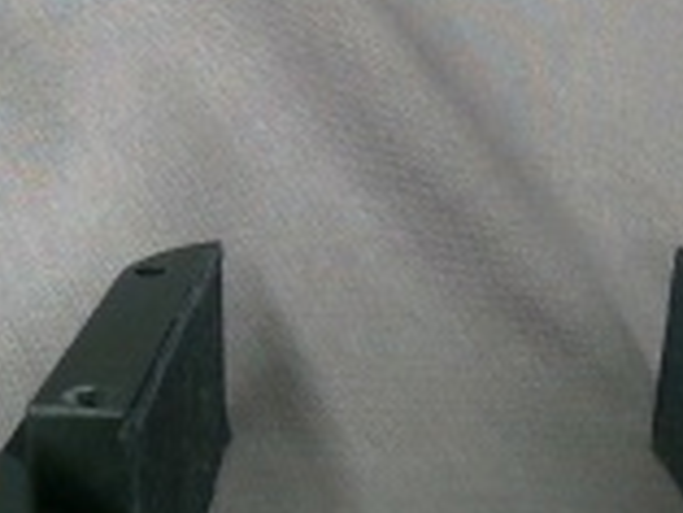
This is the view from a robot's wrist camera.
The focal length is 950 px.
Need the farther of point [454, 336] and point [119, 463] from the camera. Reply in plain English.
Between point [454, 336] and point [119, 463], the one lying at greater depth is point [454, 336].

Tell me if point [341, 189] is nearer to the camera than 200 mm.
Yep.

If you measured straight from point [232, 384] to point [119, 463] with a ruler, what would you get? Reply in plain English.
A straight line from point [232, 384] to point [119, 463] would be 68 mm long.

